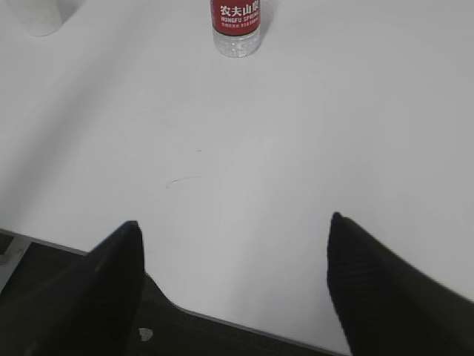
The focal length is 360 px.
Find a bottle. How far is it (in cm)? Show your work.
Position in the image: (235, 25)
Edges: (212, 28), (260, 28)
Apparent size = 260 - 212 = 48 px
True size ≈ 6.2 cm
Distance from the camera = focal length × true size / apparent size = 360 × 6.2 / 48 = 46.5 cm
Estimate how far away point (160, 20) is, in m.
0.55
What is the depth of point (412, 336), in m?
0.07
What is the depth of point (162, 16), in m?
0.56
